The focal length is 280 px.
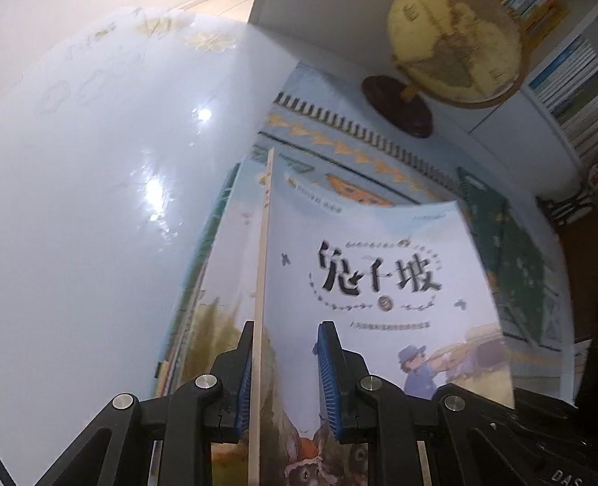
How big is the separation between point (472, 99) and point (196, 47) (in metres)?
0.389

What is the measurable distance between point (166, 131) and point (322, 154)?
0.544ft

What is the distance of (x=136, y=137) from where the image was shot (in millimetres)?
224

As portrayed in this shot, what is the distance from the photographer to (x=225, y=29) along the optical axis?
1.152 ft

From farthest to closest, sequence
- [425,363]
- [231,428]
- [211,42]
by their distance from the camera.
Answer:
1. [211,42]
2. [425,363]
3. [231,428]

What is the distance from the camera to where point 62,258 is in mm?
160

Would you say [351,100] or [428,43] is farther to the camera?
[351,100]

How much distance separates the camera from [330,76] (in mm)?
370

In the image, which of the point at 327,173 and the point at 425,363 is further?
the point at 327,173

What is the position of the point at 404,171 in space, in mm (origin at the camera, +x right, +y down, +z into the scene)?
(137, -93, 332)

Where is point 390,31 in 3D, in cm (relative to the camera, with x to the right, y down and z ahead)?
(12.5, -28.7, 27.9)

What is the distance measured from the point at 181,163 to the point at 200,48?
0.228m

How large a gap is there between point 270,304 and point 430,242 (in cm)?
12.0

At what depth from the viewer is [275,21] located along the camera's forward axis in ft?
1.239

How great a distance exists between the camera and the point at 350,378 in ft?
0.245

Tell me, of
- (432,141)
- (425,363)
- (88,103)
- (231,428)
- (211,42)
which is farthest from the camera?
(432,141)

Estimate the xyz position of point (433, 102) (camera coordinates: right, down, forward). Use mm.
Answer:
(273, -286, 461)

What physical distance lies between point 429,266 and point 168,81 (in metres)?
0.333

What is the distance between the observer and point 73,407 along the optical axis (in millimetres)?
122

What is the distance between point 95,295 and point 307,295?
15.8cm

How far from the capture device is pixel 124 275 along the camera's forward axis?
17.7 centimetres

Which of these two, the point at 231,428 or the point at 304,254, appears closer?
the point at 231,428

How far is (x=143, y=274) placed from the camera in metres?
0.183
